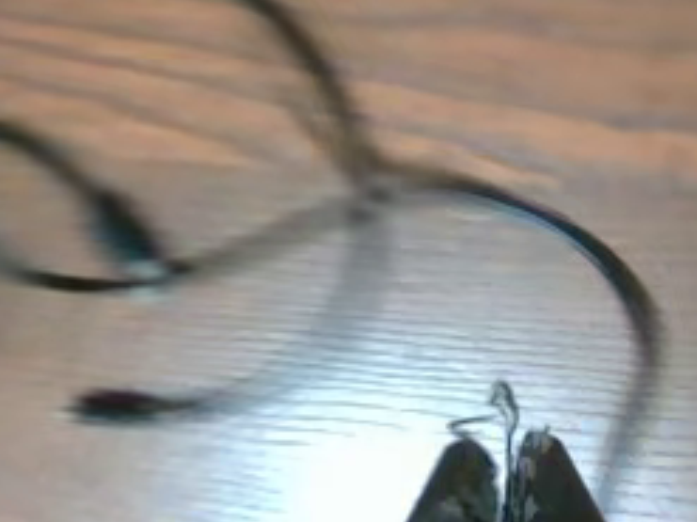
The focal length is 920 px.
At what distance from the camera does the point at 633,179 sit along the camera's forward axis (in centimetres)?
29.3

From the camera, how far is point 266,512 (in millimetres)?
346

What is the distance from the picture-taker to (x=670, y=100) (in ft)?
0.941

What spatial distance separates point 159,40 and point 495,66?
123mm

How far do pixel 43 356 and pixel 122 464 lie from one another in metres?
0.050

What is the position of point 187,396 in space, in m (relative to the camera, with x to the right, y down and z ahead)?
(-0.057, 0.049, 0.351)

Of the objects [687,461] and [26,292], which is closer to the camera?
[687,461]

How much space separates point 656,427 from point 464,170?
108 millimetres

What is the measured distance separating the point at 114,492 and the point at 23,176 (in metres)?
0.123

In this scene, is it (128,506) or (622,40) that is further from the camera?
(128,506)

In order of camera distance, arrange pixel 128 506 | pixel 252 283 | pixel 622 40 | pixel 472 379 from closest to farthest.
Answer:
pixel 622 40 < pixel 472 379 < pixel 252 283 < pixel 128 506

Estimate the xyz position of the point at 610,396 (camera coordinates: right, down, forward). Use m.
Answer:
(0.089, 0.046, 0.303)

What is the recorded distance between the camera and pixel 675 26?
284 millimetres

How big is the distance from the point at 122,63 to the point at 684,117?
201 millimetres

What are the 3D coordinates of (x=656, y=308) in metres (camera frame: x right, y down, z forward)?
(0.102, 0.016, 0.295)

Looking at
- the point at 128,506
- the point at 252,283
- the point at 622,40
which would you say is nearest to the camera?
the point at 622,40

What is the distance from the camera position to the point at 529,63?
0.983 ft

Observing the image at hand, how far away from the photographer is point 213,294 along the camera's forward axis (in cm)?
34.3

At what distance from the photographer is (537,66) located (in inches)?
11.77

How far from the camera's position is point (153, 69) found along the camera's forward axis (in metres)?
0.341

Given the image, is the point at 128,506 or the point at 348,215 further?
the point at 128,506

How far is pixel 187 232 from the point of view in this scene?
0.344 meters

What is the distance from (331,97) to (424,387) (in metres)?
0.107
